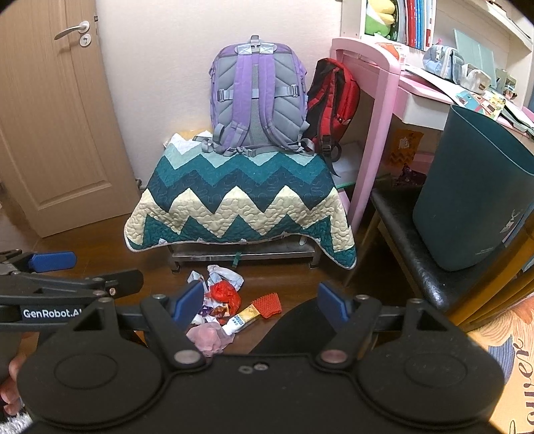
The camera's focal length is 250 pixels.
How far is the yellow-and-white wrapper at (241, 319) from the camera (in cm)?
80.0
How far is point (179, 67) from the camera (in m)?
0.795
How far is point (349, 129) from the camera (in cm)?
103.3
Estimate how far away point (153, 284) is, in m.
0.889
